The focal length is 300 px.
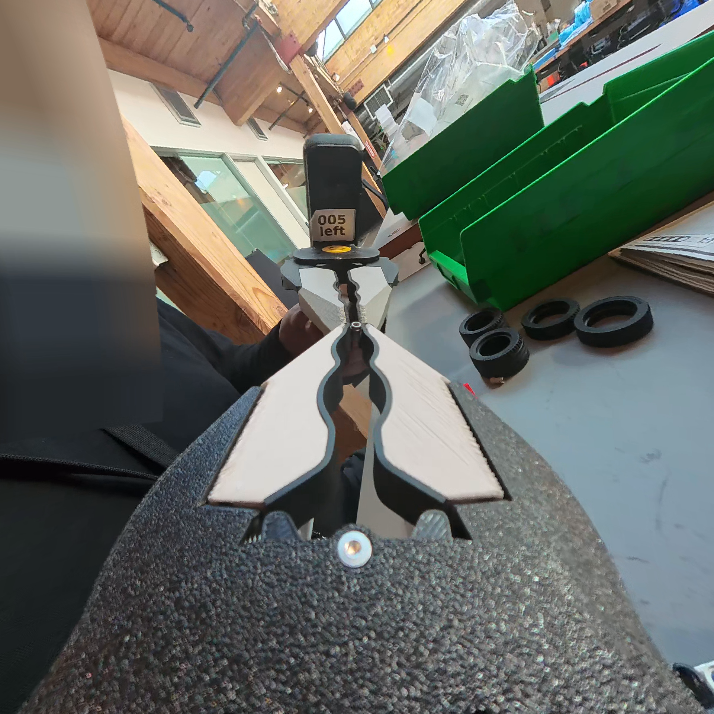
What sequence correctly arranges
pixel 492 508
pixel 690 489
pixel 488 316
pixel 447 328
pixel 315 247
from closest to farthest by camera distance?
pixel 492 508, pixel 690 489, pixel 315 247, pixel 488 316, pixel 447 328

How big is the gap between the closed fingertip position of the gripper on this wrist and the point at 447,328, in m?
0.242

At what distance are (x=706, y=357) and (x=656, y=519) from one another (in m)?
0.103

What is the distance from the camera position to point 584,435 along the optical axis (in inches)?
6.94

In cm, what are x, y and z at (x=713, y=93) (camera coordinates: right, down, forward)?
(27.1, -20.0, 22.8)

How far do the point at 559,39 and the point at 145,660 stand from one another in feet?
14.865

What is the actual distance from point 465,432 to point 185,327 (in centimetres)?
39.9

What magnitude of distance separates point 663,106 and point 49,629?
1.669ft

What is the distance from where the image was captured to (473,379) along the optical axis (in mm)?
270

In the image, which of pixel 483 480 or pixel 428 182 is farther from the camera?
pixel 428 182

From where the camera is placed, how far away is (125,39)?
9.599 feet

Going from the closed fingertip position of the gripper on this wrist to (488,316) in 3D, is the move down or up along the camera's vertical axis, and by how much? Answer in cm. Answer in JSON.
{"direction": "up", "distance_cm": 2.7}

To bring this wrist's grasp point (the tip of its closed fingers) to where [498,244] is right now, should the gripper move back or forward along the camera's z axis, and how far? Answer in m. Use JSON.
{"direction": "forward", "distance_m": 0.125}

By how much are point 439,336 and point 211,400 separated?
262 mm

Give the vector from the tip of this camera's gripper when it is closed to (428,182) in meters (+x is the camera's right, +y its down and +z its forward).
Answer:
(0.140, -0.326, 0.430)

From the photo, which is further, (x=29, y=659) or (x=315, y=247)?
(x=315, y=247)

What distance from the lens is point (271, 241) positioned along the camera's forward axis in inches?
169.63

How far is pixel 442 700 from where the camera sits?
3.7cm

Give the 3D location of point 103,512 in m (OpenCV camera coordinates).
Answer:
(-0.157, 0.096, 0.186)

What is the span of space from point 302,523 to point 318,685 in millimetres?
36

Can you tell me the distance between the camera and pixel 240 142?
4314 millimetres

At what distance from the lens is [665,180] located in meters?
0.259

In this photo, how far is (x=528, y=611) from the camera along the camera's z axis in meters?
0.045

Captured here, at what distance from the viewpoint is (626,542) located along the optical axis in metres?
0.132

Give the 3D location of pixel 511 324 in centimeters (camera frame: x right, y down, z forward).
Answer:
(15.4, -3.2, 29.8)

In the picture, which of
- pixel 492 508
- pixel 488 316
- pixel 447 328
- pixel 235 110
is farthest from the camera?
pixel 235 110

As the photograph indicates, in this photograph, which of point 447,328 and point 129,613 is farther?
point 447,328
